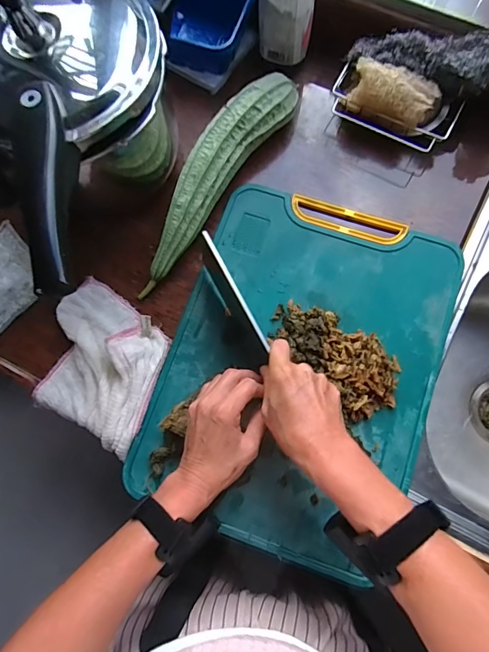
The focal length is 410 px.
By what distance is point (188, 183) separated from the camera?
0.479m

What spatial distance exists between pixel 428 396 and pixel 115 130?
427 mm

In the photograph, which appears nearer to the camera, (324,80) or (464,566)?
(464,566)

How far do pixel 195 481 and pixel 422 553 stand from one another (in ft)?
0.622

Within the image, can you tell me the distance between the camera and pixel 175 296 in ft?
1.641

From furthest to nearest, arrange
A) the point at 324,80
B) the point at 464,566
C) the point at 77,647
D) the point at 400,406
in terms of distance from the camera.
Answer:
the point at 324,80
the point at 400,406
the point at 77,647
the point at 464,566

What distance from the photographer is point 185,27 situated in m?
0.575

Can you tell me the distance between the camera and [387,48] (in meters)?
0.483

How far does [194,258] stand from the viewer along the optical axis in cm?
50.7

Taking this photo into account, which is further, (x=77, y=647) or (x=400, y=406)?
(x=400, y=406)

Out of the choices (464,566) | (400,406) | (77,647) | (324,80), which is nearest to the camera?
(464,566)

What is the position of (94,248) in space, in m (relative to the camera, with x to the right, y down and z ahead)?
(-0.187, -0.098, 0.510)

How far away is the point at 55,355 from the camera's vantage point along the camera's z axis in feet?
1.584

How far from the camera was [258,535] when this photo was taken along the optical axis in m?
0.430

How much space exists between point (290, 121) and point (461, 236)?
260 mm

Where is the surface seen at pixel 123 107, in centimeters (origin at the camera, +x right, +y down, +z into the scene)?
(-11.0, -20.0, 37.2)

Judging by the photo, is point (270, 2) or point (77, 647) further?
point (270, 2)

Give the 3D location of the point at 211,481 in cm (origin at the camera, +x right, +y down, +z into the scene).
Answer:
(-2.9, 14.1, 36.8)

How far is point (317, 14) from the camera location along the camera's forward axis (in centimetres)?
51.8

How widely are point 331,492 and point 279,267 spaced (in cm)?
26.7

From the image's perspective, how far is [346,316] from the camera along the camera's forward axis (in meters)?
0.476

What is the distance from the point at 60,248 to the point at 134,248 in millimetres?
191

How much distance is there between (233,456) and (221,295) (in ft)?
0.636
